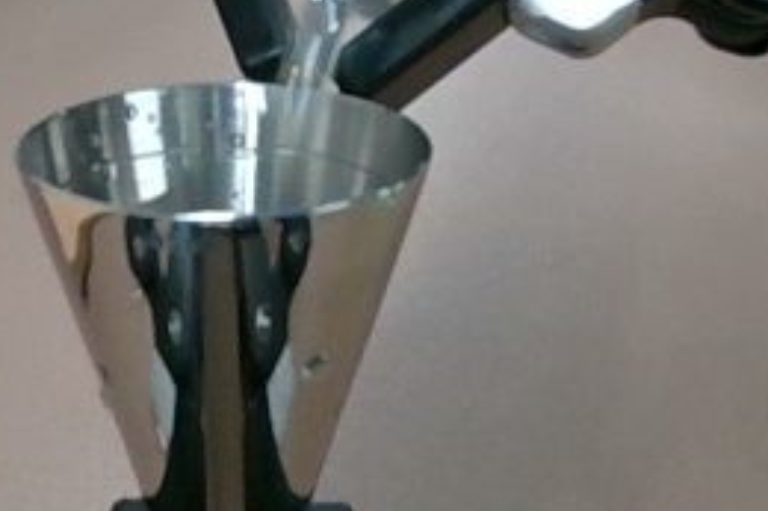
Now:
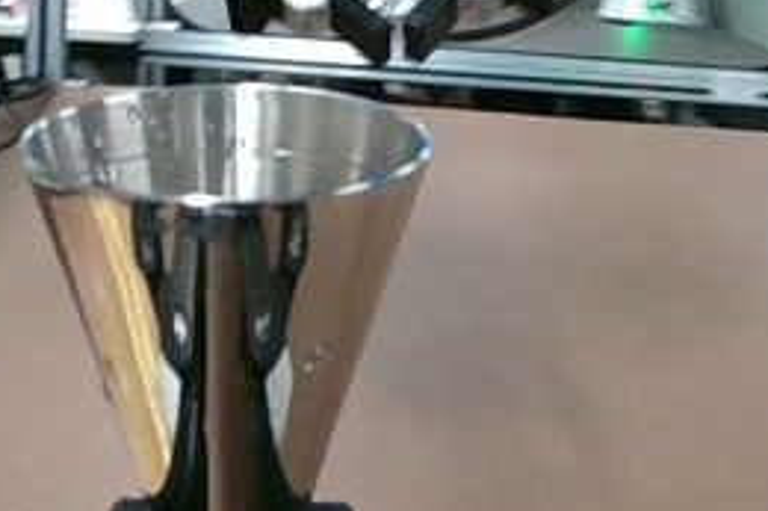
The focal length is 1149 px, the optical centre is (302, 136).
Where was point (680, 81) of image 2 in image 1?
out of view
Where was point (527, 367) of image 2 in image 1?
[552, 404]
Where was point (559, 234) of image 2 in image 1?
[706, 204]
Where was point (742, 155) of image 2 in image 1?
out of view
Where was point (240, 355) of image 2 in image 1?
moved
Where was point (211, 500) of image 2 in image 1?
moved
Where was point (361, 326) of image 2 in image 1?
moved
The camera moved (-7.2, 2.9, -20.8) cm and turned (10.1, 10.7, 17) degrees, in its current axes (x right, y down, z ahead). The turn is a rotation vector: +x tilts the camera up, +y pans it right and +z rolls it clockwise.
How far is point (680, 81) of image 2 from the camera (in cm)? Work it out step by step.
In image 1: out of view, so can't triangulate
Estimated depth ≈ 200.9 cm
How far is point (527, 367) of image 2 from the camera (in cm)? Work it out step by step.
In image 1: (552, 404)
Lens distortion: small
Without the rotation = (552, 404) rotated by (-10.1, -10.7, -17) degrees = (442, 558)
Disparity in y = 558 − 367 = 191 px
Pixels from centre = 558 − 136 = 422 px
Depth = (focal length × move down − pixels from centre × move ahead) / disparity = (1149 × 2.9 − 422 × (-20.8)) / 191 = (3332.1 − (-8777.6)) / 191 = 12109.7 / 191 = 63.4 cm
